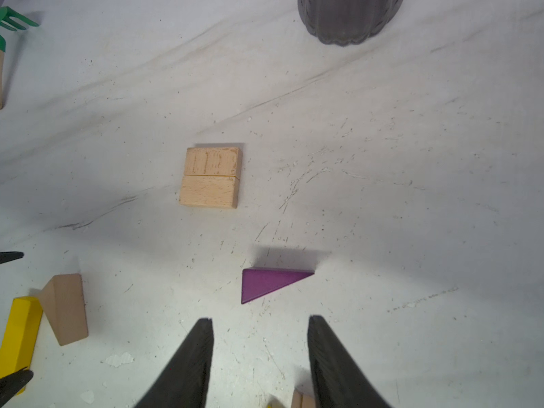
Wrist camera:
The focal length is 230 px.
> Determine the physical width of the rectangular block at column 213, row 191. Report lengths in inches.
1.2
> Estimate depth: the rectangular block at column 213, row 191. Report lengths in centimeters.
23.5
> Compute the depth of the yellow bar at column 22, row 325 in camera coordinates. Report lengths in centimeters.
26.0
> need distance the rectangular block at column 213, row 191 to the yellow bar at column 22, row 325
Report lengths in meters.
0.264
